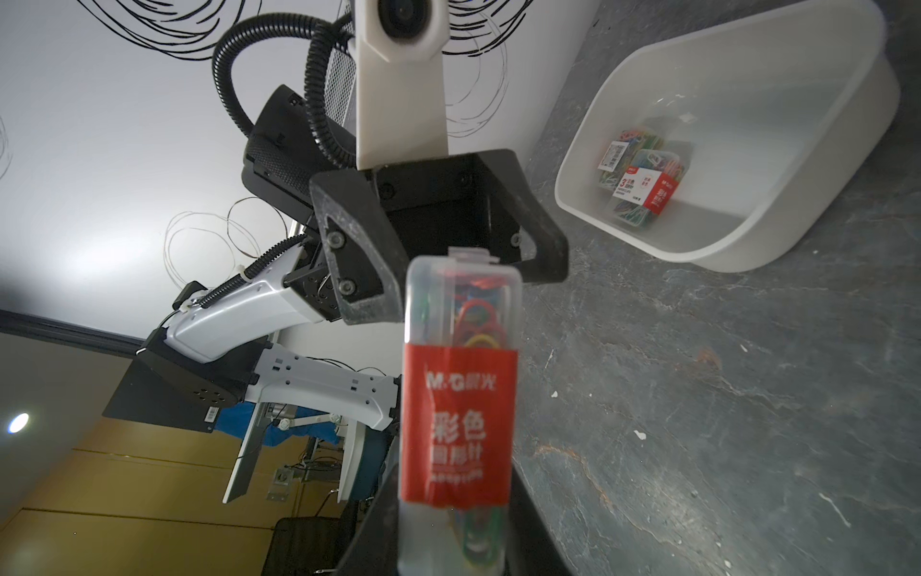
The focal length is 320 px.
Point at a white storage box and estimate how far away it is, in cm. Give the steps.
Position in the image: (769, 94)
Edge pixels: (698, 32), (763, 264)
Size in pixels = sqrt((763 - 698)**2 + (264 - 32)**2) = 241 px
Actual size ~ 18.8 cm
Depth = focal length * actual size / size in pixels = 320 * 18.8 / 241 = 25.0 cm
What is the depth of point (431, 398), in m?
0.064
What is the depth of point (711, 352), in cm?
25.0
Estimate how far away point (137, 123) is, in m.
0.576
